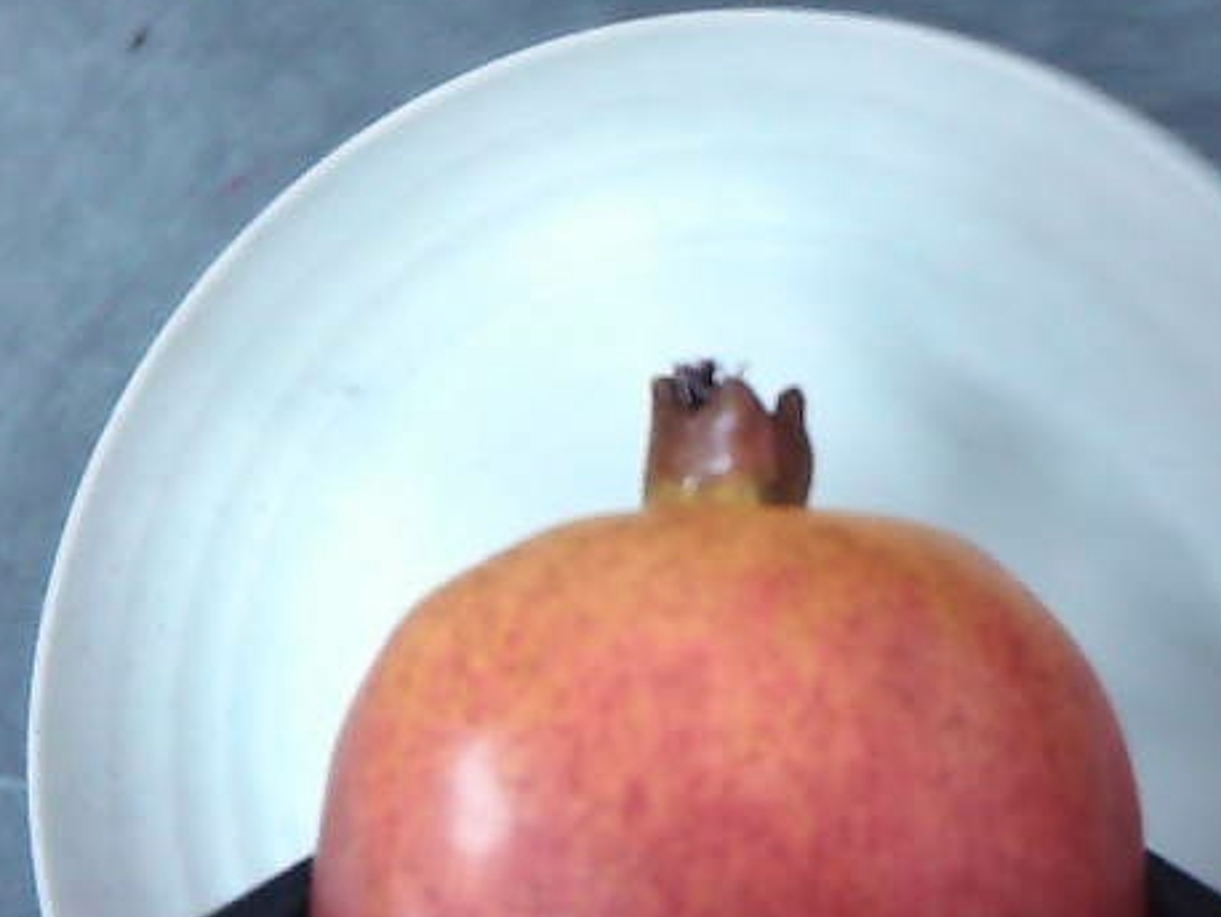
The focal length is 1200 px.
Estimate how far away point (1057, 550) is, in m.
0.176
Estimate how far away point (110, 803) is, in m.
0.192
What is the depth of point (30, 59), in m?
0.244
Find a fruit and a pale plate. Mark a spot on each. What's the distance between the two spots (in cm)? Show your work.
Fruit: pixel (729, 915), depth ≈ 8.1 cm
Pale plate: pixel (1065, 355), depth ≈ 17.7 cm
Gap in the image plane ≈ 7.6 cm
Depth gap = 17.7 - 8.1 = 9.6 cm
Straight-line distance = √(gap in the image plane² + depth gap²) = √(7.6² + 9.6²) = 12.2 cm
